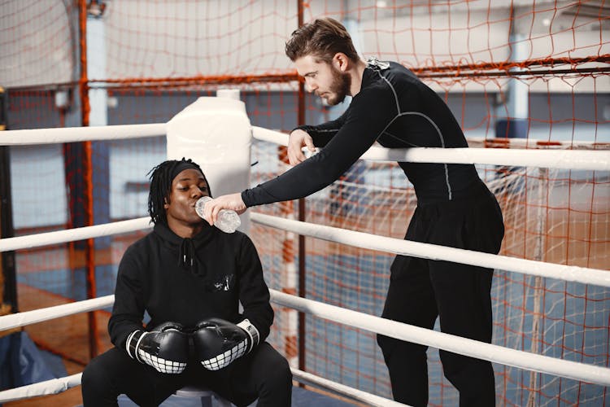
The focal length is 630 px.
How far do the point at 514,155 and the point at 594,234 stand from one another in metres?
6.37

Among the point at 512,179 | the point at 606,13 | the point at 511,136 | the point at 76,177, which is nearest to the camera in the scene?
the point at 512,179

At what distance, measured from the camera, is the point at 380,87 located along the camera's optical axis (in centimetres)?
148

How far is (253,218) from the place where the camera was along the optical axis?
2.04m

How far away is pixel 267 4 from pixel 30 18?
269 centimetres

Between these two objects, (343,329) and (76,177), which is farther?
(76,177)

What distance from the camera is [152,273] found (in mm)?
1644

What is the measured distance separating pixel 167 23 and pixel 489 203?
244 inches

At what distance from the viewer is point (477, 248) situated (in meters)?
1.57

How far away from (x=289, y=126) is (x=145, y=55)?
8.71 ft

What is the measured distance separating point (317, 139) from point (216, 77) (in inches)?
43.1

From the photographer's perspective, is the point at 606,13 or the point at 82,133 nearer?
the point at 82,133

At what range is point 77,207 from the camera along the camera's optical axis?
6.87m

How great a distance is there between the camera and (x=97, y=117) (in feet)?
22.5

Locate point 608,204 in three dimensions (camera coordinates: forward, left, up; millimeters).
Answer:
(7723, -3722, -15)

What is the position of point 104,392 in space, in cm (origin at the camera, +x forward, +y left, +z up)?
(150, 48, -45)

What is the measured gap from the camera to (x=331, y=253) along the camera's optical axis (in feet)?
21.3

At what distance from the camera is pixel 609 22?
780 cm

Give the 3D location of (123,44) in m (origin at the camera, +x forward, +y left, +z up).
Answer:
(7.00, 2.02, 1.77)

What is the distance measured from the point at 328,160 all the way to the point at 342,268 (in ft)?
14.2

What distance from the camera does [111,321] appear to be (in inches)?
62.9

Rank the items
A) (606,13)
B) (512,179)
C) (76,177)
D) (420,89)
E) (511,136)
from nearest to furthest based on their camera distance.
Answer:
(420,89)
(512,179)
(76,177)
(606,13)
(511,136)

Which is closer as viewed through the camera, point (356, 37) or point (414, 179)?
point (414, 179)
